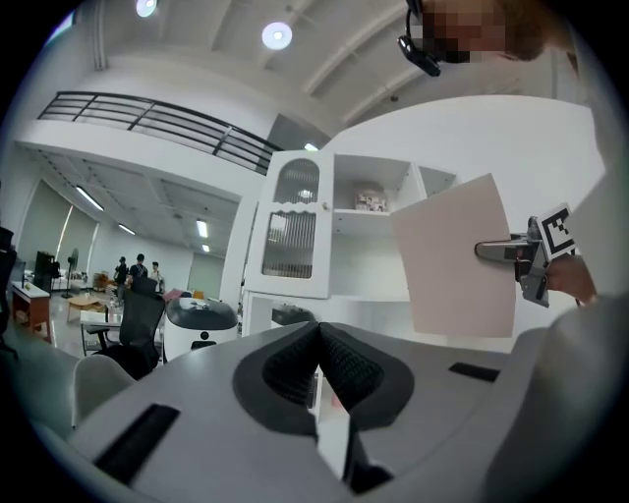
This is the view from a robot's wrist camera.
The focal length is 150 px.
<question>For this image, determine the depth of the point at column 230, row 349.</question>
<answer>0.06 m</answer>
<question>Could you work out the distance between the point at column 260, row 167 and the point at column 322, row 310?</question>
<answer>2.38 m</answer>
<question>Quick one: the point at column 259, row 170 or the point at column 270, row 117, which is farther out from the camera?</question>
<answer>The point at column 270, row 117</answer>
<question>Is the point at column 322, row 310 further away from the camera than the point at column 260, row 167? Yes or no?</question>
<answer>No</answer>
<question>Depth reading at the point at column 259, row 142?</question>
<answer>2.25 m</answer>
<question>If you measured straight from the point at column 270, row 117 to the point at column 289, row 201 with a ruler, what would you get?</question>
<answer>3.60 m</answer>
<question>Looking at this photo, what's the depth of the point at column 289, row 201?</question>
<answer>0.56 m</answer>
